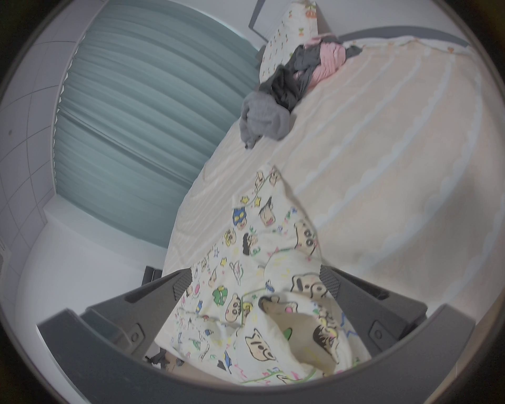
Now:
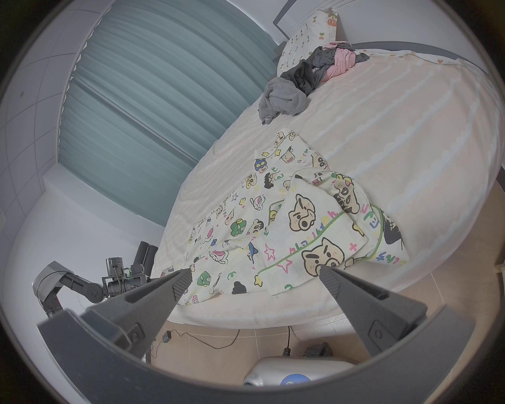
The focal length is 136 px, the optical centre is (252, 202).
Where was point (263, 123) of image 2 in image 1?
[246, 147]
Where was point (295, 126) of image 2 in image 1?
[279, 159]
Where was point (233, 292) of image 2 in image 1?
[219, 365]
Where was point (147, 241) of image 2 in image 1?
[153, 266]
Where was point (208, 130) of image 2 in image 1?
[198, 149]
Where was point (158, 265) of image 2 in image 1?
hidden
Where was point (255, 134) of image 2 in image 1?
[238, 162]
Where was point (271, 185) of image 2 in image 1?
[250, 252]
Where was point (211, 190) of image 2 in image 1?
[199, 229]
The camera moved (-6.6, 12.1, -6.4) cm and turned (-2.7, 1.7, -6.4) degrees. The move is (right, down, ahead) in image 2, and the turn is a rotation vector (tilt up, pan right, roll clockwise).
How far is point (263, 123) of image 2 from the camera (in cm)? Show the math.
Same point in image 1: (246, 147)
Lens distortion: too large to triangulate
Depth: about 58.5 cm
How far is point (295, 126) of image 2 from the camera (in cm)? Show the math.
Same point in image 1: (279, 159)
Lens distortion: too large to triangulate
Depth: about 36.9 cm
